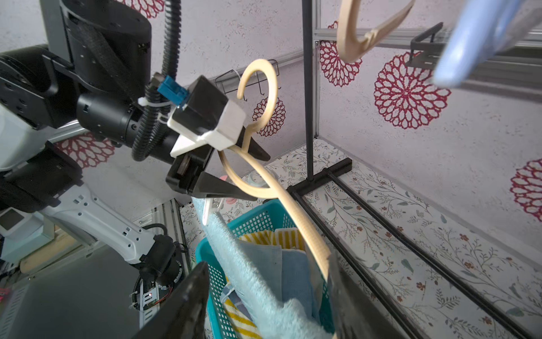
[request] side-to-side offset of the white clothespin at column 212, row 205 from fingertips
[a] left by 7.8cm
[b] right by 7.8cm
[reply] a
[request] How far must the arm move sideways so the gripper is aligned with the plain light blue towel at column 249, row 264?
[a] left by 2.3cm
[b] right by 2.3cm
[reply] a
[request] How much reach is still needed along the approach axis to get level with the white clothespin at column 212, row 205?
[a] 6.6cm
[b] 14.2cm
[reply] b
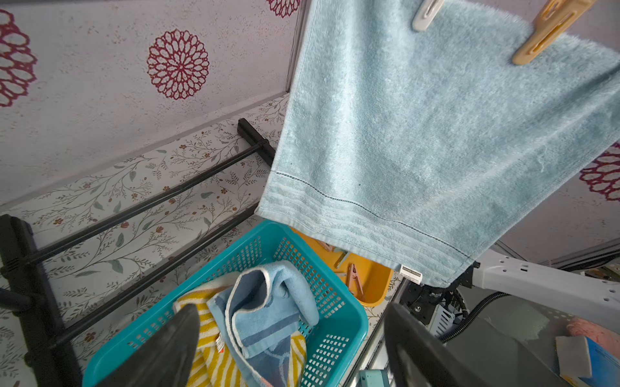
[request] side-to-side offset of the orange-yellow clothespin at column 543, row 33 from fingertips
[a] right by 18.3cm
[b] left by 18.3cm
[reply] a
[request] How far must the arm move sideways so the gripper is aligned with the white clothespin at column 424, row 13?
[a] right by 10.2cm
[b] left by 10.2cm
[reply] a
[request] How much reach is still needed along the approach axis to get level with the orange-yellow clothespin at column 543, row 33?
[a] 6.3cm
[b] 12.8cm
[reply] b
